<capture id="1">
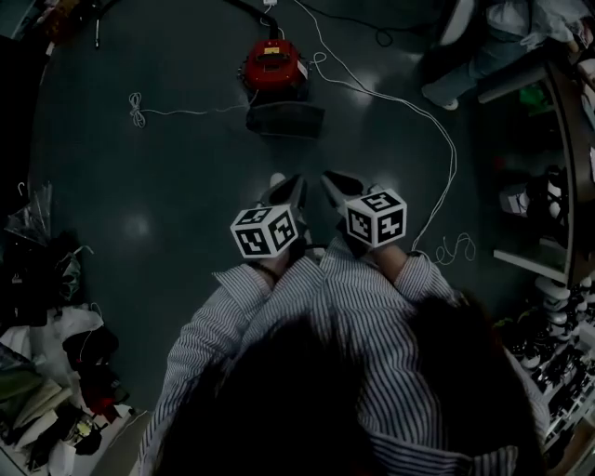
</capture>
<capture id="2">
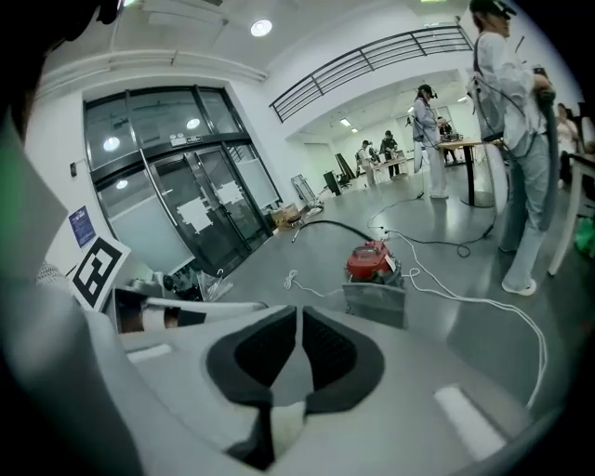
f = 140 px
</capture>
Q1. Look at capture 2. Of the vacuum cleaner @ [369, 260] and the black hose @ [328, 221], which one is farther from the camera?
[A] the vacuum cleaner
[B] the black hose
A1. B

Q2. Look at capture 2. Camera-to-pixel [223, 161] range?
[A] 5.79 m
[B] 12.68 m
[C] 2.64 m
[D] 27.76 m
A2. C

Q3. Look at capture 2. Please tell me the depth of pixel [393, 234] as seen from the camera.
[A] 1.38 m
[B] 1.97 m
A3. A

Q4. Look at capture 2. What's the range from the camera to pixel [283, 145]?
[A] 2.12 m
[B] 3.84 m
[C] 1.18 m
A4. B

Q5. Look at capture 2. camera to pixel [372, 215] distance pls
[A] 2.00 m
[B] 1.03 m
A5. A

